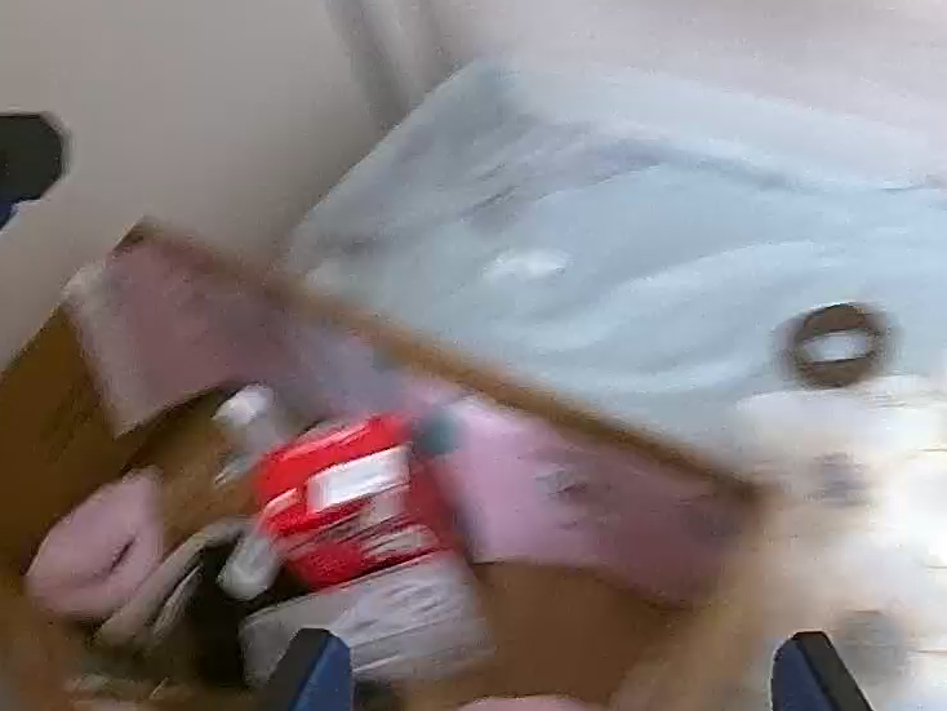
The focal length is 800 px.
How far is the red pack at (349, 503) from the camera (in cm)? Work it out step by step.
True size ~ 5.0 cm
Edge pixels: (326, 425), (370, 571)
Size in pixels = sqrt((370 - 326)**2 + (571 - 425)**2) = 152 px
Distance from the camera = focal length * true size / size in pixels = 800 * 5.0 / 152 = 26.3 cm
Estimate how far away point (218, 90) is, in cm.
38.4
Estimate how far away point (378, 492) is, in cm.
24.4
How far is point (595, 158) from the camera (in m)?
0.421
